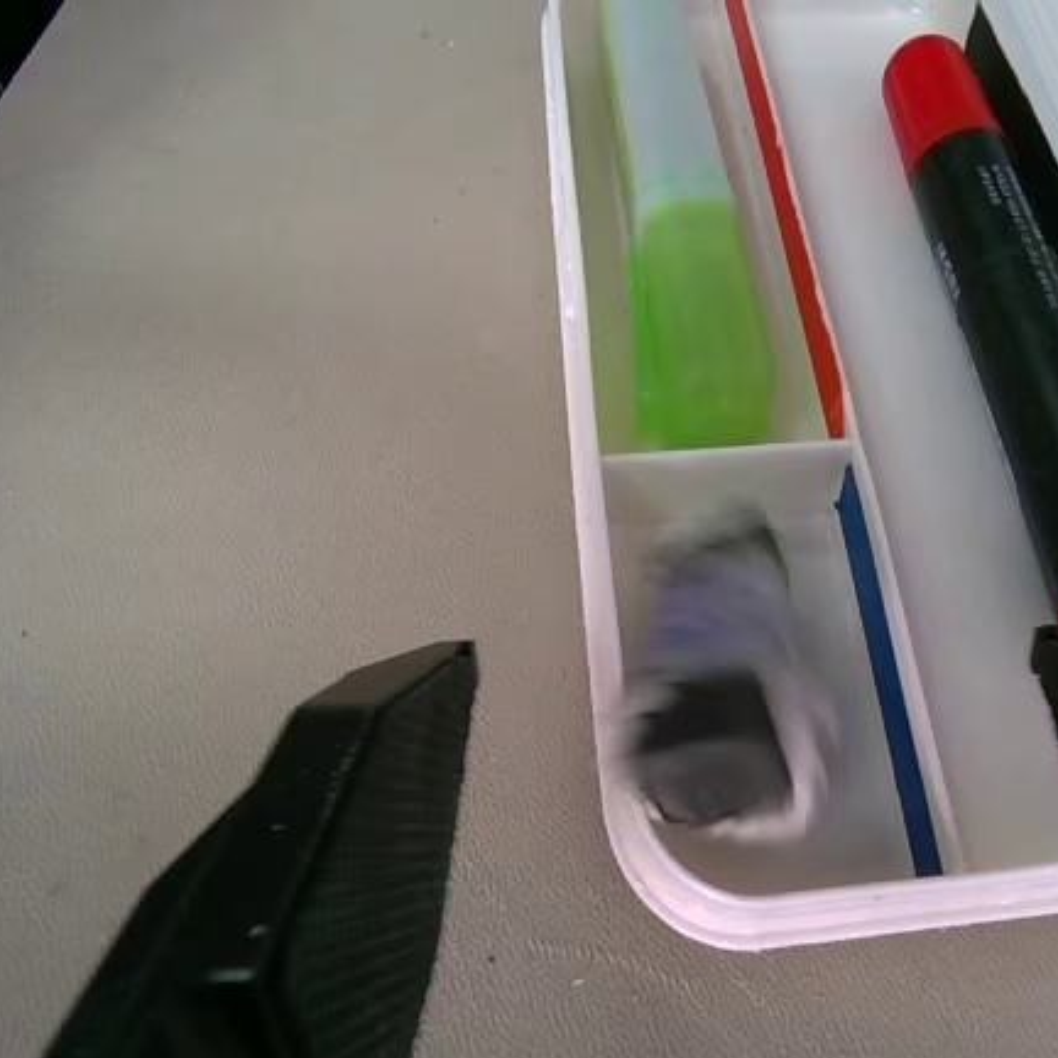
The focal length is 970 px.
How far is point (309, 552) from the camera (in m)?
0.162
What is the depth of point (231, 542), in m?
0.163
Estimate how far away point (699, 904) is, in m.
0.122
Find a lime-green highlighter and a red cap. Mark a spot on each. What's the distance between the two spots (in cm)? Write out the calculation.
Lime-green highlighter: pixel (701, 336), depth ≈ 16.0 cm
Red cap: pixel (936, 99), depth ≈ 18.9 cm
Gap across the image ≈ 7.2 cm
Depth gap = 18.9 - 16.0 = 2.9 cm
Distance = √(gap across the image² + depth gap²) = √(7.2² + 2.9²) = 7.8 cm
